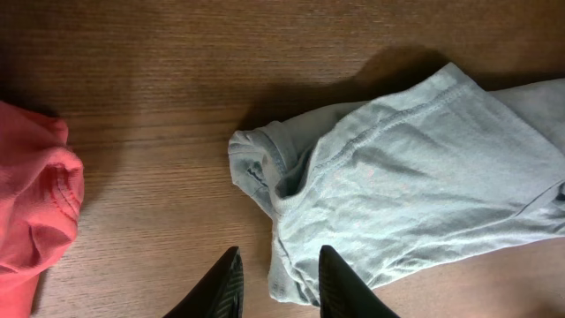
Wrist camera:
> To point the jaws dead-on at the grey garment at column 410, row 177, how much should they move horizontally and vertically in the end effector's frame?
right: 83 millimeters, down: 20 millimeters
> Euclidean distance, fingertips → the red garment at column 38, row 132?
109 millimeters
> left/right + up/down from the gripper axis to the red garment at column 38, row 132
left: 97 millimeters, up: 32 millimeters
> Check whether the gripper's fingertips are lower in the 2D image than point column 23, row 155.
yes
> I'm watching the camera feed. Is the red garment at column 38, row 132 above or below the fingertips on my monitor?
above
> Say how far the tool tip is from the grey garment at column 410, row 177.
125 millimeters
